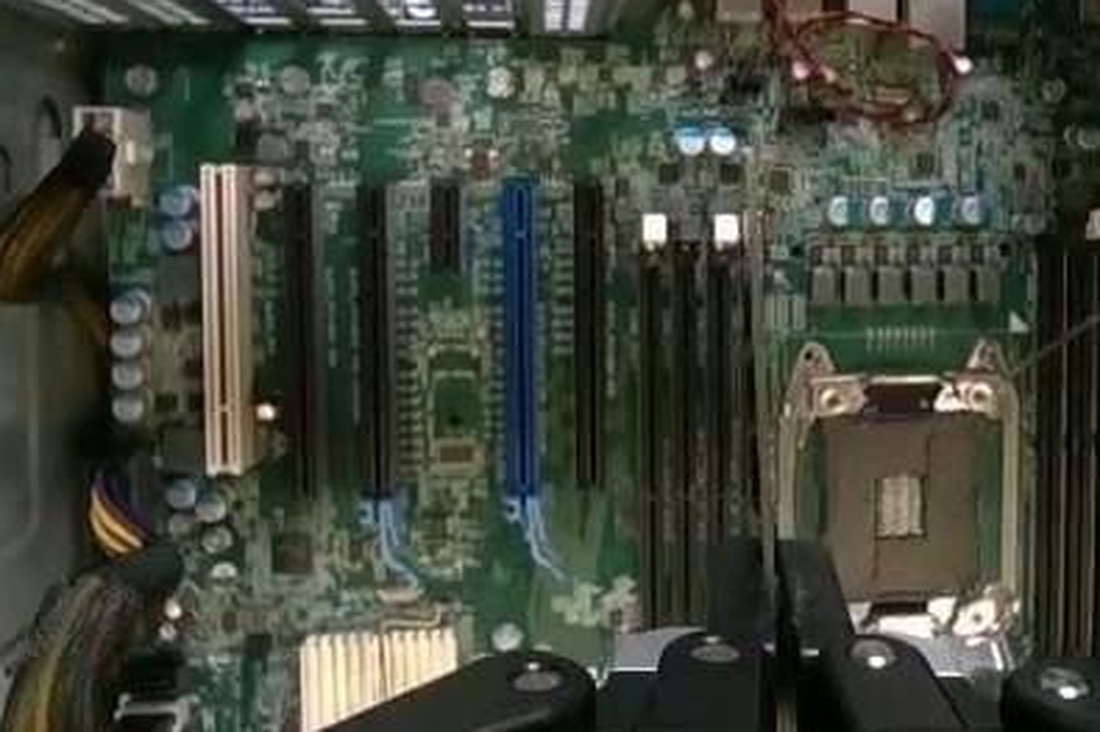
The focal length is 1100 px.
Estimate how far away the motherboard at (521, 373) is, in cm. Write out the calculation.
True size ≈ 28.5 cm
Edges: (109, 409), (1063, 326)
Apparent size = √((1063 - 109)² + (409 - 326)²) = 958 px
Distance = focal length · true size / apparent size = 1100 · 28.5 / 958 = 32.7 cm
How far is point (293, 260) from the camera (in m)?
0.310
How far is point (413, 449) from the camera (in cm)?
32.5
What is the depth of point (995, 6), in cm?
33.9
